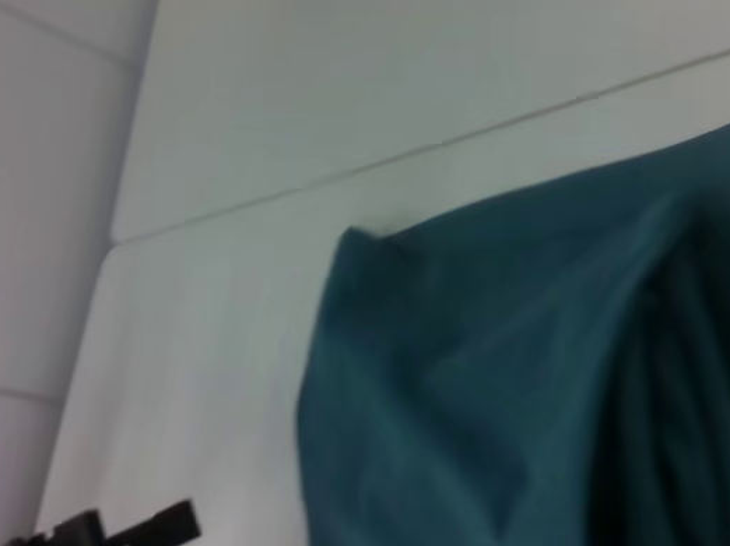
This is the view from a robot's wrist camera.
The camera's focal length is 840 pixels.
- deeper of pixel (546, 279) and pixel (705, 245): Pixel (546, 279)
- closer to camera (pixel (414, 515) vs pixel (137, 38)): Pixel (414, 515)
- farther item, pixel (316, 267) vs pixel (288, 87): Pixel (288, 87)
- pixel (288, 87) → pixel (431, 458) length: 36.7 cm
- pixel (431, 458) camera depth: 43.9 cm
